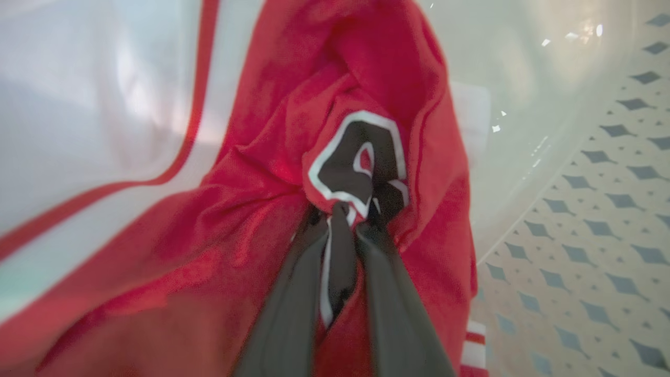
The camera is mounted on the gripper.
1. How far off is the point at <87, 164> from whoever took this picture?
0.127 metres
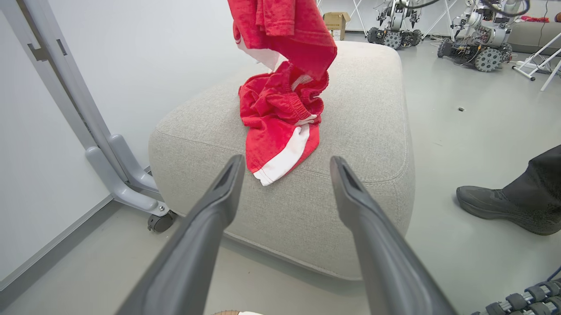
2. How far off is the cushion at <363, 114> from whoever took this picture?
0.438 metres
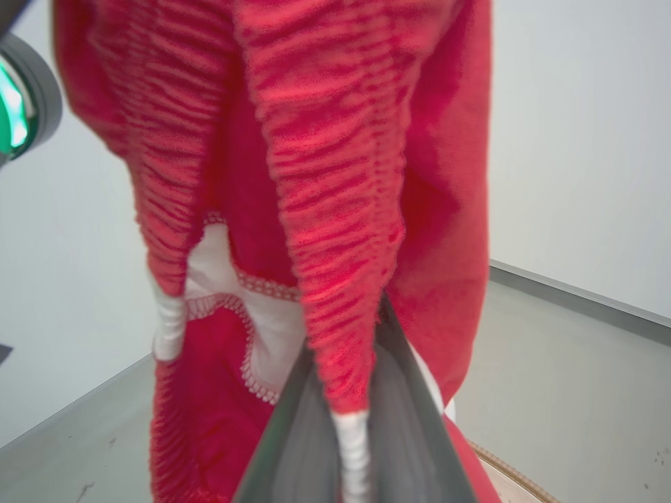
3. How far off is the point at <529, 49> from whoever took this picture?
0.619 metres
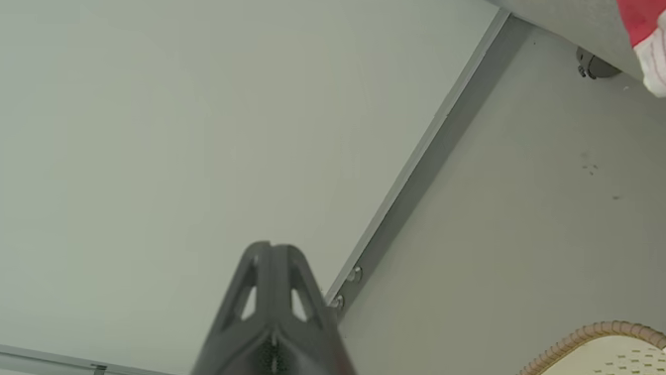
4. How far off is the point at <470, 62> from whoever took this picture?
0.855 metres
